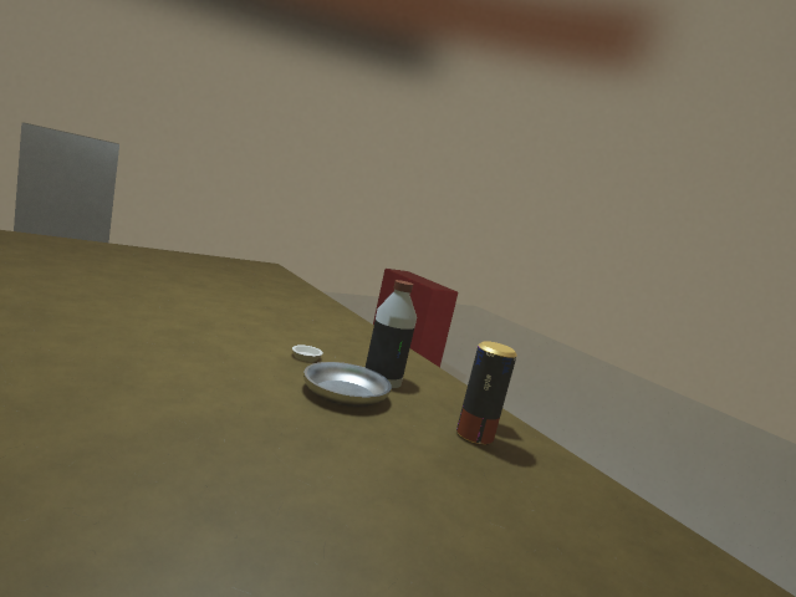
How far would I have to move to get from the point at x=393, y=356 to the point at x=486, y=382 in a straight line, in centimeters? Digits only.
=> 18.9
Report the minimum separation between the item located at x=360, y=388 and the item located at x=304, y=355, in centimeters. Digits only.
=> 5.9
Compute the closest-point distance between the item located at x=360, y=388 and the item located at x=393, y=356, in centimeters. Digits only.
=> 0.8
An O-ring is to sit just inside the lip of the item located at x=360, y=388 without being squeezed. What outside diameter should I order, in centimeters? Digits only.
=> 12.3
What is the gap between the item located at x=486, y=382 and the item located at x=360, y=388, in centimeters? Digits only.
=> 10.7
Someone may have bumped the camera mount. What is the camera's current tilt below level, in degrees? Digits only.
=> 10
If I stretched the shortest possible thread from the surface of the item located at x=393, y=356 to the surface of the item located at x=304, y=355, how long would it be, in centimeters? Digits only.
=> 8.1
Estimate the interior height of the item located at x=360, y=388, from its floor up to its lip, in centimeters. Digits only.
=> 2.2
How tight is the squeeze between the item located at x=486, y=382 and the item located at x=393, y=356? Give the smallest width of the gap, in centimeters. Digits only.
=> 14.3
